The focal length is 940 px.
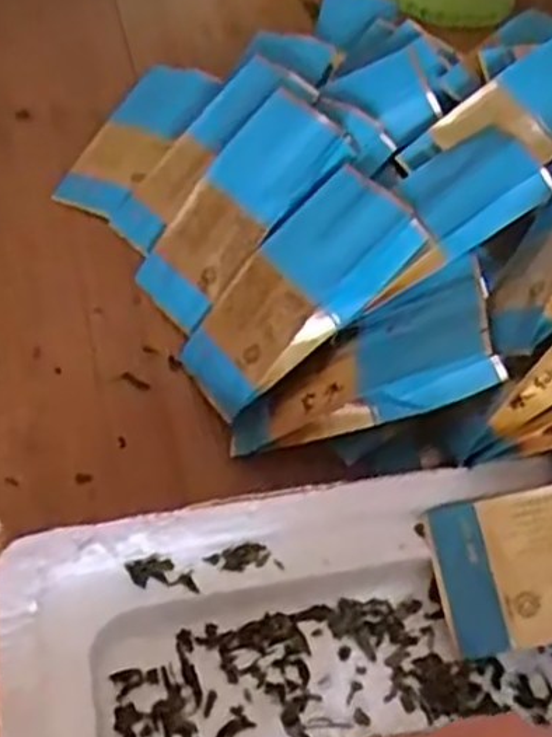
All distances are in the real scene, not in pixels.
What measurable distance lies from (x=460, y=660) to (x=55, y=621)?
0.153 meters

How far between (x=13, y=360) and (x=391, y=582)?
0.210 metres

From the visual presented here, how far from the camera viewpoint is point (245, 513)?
0.364 m

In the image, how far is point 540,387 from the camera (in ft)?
1.278

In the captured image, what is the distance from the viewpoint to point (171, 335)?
0.478 m

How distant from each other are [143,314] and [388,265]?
13.6cm

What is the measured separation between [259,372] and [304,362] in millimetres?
21

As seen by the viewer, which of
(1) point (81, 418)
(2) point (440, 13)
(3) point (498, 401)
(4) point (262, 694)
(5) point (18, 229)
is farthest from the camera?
(2) point (440, 13)

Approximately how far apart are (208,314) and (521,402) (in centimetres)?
16.0

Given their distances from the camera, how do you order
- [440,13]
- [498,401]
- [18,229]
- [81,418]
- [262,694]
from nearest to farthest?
[262,694], [498,401], [81,418], [18,229], [440,13]

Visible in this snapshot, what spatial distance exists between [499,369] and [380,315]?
6.9 cm

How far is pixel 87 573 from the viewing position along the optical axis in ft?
1.131

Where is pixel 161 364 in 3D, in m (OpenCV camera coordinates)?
(-0.057, -0.002, 0.470)

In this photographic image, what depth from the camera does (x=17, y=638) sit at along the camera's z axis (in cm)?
32.7

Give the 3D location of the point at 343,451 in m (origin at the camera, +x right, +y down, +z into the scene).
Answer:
(0.031, 0.037, 0.424)

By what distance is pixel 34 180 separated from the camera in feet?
1.790

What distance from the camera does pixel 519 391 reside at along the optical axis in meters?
0.390

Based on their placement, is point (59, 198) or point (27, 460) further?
point (59, 198)

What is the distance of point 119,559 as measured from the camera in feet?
1.146

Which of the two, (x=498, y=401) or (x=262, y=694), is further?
(x=498, y=401)

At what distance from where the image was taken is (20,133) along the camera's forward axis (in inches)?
22.99

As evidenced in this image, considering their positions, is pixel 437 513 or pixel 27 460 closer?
pixel 437 513

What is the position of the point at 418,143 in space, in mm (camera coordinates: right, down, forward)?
(76, -121, 491)
